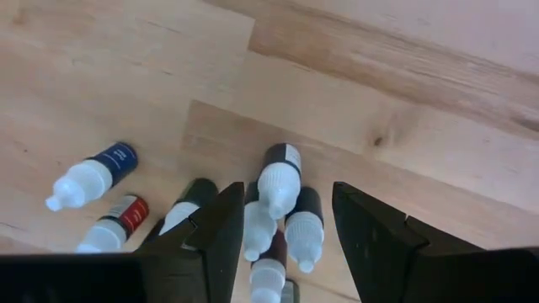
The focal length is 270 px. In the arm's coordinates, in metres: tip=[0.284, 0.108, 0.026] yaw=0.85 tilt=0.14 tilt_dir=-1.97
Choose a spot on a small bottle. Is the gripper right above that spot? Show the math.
Small bottle: pixel (93, 176)
Where the gripper would land: (294, 196)
Gap right in the picture ≈ -0.088 m
Gap up in the picture ≈ 0.002 m
Picture right, in the arm's axes = (cos(yaw), sin(yaw)) = (cos(0.85), sin(0.85)) = (0.660, 0.751)
Picture up, in the arm's axes = (-sin(yaw), cos(yaw)) = (-0.751, 0.660)
Move = gap right * picture right + gap up * picture up = -0.088 * (0.660, 0.751) + 0.002 * (-0.751, 0.660) = (-0.060, -0.065) m
Target = tip + move = (0.284, 0.108) + (-0.060, -0.065) = (0.224, 0.043) m
Distance to move = sqrt((-0.060)^2 + (-0.065)^2) = 0.088 m
Lined up (within 0.02 m)? 0.088 >= 0.02, so no
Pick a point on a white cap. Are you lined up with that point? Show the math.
White cap: pixel (304, 231)
Where the gripper would land: (294, 196)
Gap right in the picture ≈ 0.005 m
Gap up in the picture ≈ -0.017 m
Picture right, in the arm's axes = (cos(yaw), sin(yaw)) = (cos(0.85), sin(0.85)) = (0.660, 0.751)
Picture up, in the arm's axes = (-sin(yaw), cos(yaw)) = (-0.751, 0.660)
Move = gap right * picture right + gap up * picture up = 0.005 * (0.660, 0.751) + (-0.017) * (-0.751, 0.660) = (0.016, -0.007) m
Target = tip + move = (0.284, 0.108) + (0.016, -0.007) = (0.300, 0.101) m
Distance to move = sqrt(0.016^2 + (-0.007)^2) = 0.017 m
Lined up (within 0.02 m)? 0.017 < 0.02, so yes
